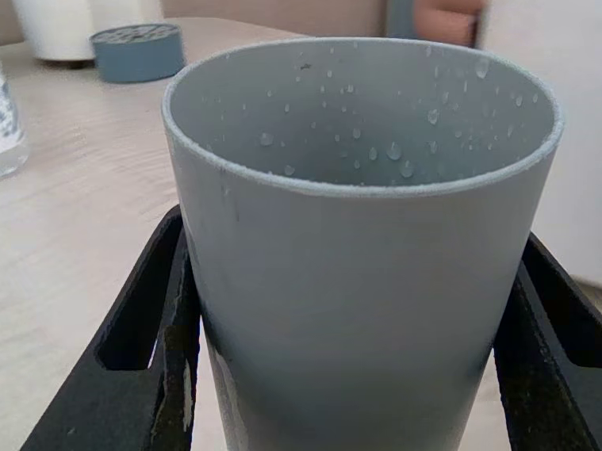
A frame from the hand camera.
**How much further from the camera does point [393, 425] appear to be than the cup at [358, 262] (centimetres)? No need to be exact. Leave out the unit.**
2

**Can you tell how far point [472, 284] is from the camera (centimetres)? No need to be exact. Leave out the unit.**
8

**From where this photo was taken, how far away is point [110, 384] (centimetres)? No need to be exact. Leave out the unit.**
8

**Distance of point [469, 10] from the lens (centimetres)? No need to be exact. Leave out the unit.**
127

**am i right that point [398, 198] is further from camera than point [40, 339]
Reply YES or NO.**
NO

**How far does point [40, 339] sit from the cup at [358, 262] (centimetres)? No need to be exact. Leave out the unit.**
26

